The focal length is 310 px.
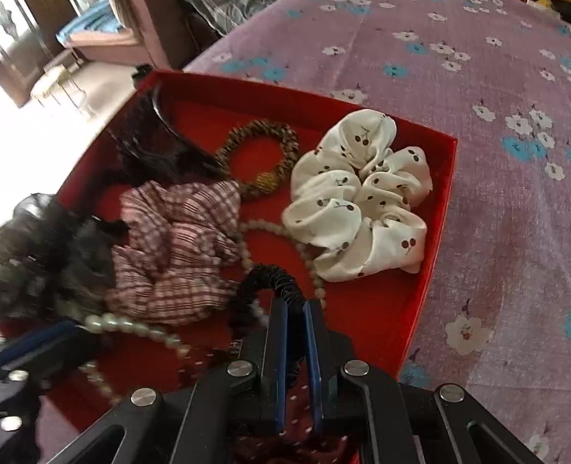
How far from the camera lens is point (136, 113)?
0.186 metres

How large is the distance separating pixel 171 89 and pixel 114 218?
114 mm

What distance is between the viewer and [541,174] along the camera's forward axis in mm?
173

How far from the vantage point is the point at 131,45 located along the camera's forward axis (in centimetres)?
150.6

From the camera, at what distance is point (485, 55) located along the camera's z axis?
0.242 meters

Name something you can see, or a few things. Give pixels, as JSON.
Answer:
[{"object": "black hair tie", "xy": [268, 277]}]

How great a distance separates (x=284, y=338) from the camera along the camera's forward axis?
0.303ft

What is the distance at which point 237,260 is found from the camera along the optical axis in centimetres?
16.5

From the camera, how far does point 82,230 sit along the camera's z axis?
0.156 metres

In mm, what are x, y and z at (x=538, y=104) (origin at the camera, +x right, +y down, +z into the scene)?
(243, -122, 203)

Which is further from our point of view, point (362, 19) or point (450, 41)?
point (362, 19)

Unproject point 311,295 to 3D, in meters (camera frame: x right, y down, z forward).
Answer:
(0.013, 0.033, 0.158)

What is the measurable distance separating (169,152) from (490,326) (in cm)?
21.2

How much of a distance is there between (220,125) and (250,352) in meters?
0.174

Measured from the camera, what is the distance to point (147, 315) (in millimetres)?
139

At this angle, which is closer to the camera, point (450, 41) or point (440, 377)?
point (440, 377)

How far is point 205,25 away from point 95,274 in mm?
1613

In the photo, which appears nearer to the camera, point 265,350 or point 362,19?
point 265,350
